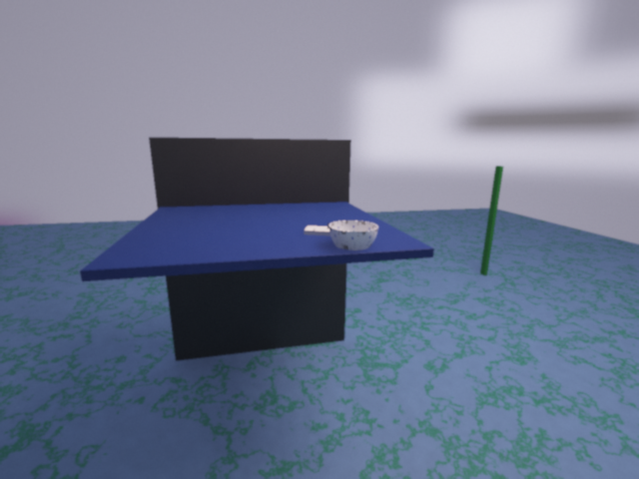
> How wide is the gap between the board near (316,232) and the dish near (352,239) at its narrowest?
about 5.7 cm
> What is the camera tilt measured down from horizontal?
about 16°
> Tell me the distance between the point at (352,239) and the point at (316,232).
about 21.4 cm
